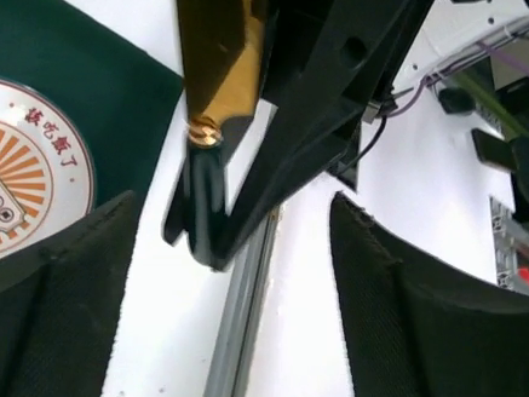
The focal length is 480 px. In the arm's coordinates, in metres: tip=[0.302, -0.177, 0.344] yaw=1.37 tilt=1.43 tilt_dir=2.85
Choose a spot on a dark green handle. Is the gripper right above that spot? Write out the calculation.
Dark green handle: at (196, 218)
Spot straight below the gripper: (227, 201)
Error right in the image ≈ -0.008 m
Error up in the image ≈ -0.006 m
Image right, in the arm's axes = (cos(yaw), sin(yaw)) = (cos(1.37), sin(1.37)) = (0.199, 0.980)
Image up, in the arm's axes = (-sin(yaw), cos(yaw)) = (-0.980, 0.199)
Move = error right * image right + error up * image up = -0.008 * (0.199, 0.980) + (-0.006) * (-0.980, 0.199) = (0.004, -0.009) m
New position = tip + move = (0.302, -0.177) + (0.004, -0.009) = (0.306, -0.186) m
Distance to move = sqrt(0.004^2 + (-0.009)^2) = 0.010 m
Lined up (within 0.02 m)? 0.010 < 0.02, so yes
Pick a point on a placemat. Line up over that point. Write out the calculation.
Placemat: at (9, 28)
Spot straight below the gripper: (227, 201)
Error right in the image ≈ -0.077 m
Error up in the image ≈ 0.279 m
Image right, in the arm's axes = (cos(yaw), sin(yaw)) = (cos(1.37), sin(1.37)) = (0.199, 0.980)
Image up, in the arm's axes = (-sin(yaw), cos(yaw)) = (-0.980, 0.199)
Move = error right * image right + error up * image up = -0.077 * (0.199, 0.980) + 0.279 * (-0.980, 0.199) = (-0.289, -0.020) m
New position = tip + move = (0.302, -0.177) + (-0.289, -0.020) = (0.013, -0.197) m
Distance to move = sqrt((-0.289)^2 + (-0.020)^2) = 0.290 m
Lined up to begin with (within 0.02 m)? 0.290 >= 0.02, so no
